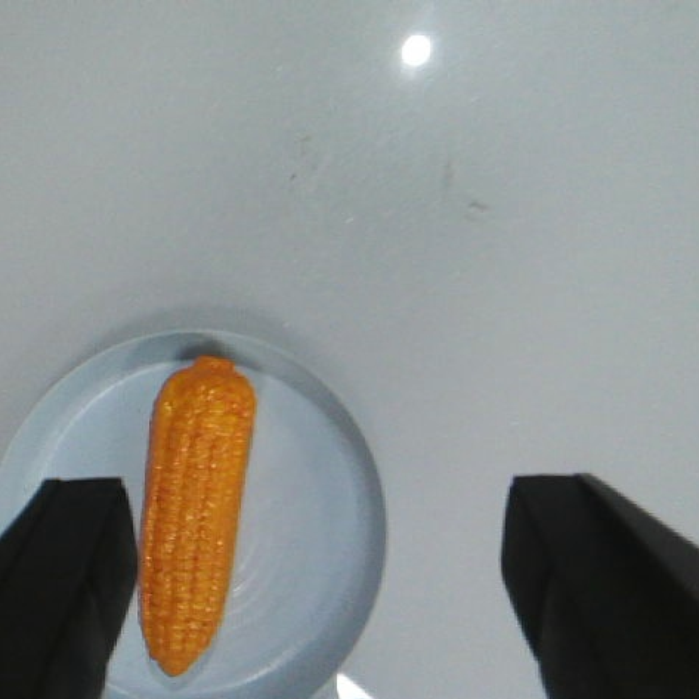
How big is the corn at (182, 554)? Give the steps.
Actual size ≈ 13.8 cm
Edges: (165, 671), (212, 356)
Size in the image = √((212 - 165)² + (671 - 356)²) = 318 px
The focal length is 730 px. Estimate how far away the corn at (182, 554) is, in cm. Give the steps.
Distance = focal length × actual size / size in the image = 730 × 13.8 / 318 = 31.7 cm
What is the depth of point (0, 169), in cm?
37.2
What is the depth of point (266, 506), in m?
0.350
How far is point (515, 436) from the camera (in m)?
0.350
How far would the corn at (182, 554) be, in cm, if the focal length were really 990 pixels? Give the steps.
Distance = focal length × actual size / size in the image = 990 × 13.8 / 318 = 43.0 cm
